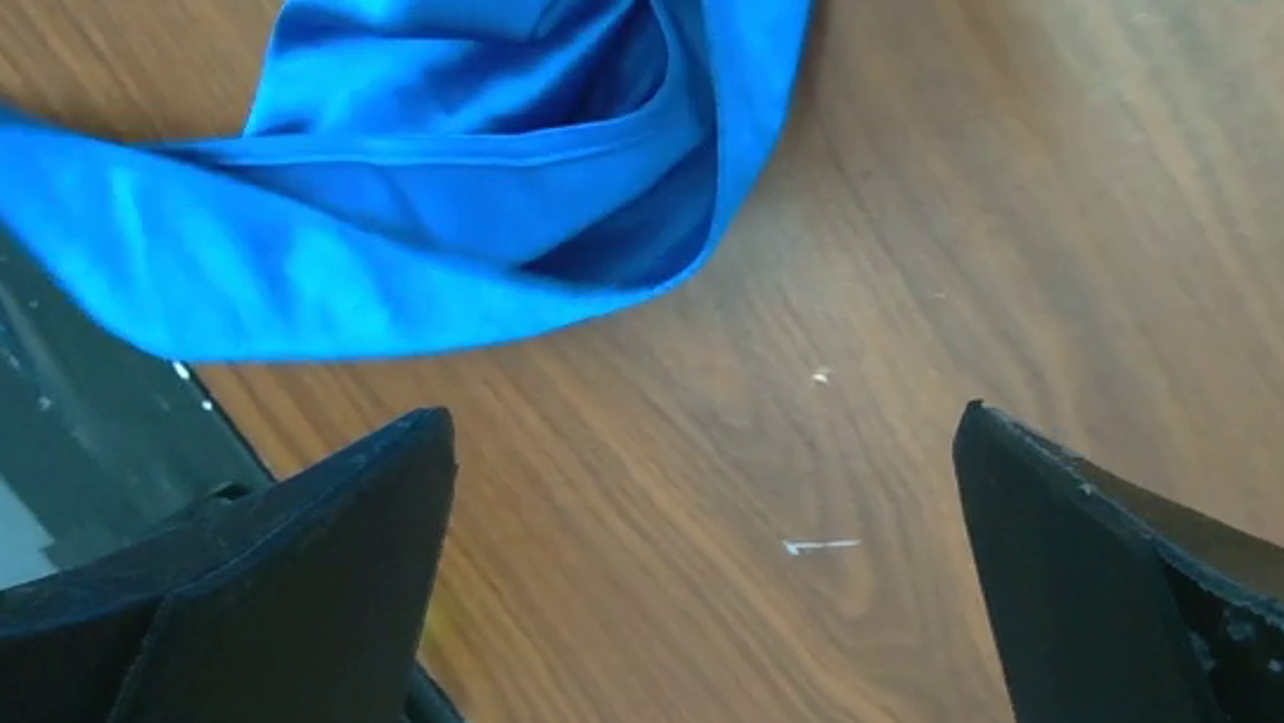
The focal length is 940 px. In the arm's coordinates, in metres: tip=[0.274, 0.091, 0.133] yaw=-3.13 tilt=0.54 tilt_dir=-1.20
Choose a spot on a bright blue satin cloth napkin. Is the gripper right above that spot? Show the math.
Bright blue satin cloth napkin: pixel (519, 110)
Spot straight below the gripper: (795, 219)
Offset right in the picture ≈ -0.071 m
Offset up in the picture ≈ 0.032 m
Picture right, in the arm's axes = (cos(yaw), sin(yaw)) = (cos(-3.13), sin(-3.13)) = (-1.000, -0.012)
Picture up, in the arm's axes = (-sin(yaw), cos(yaw)) = (0.012, -1.000)
Move = offset right · picture right + offset up · picture up = -0.071 · (-1.000, -0.012) + 0.032 · (0.012, -1.000) = (0.071, -0.031) m
Goal = tip + move = (0.274, 0.091) + (0.071, -0.031) = (0.345, 0.060) m
Distance to move = √(0.071² + (-0.031)²) = 0.077 m
Lined up (within 0.02 m)? 0.077 ≥ 0.02, so no
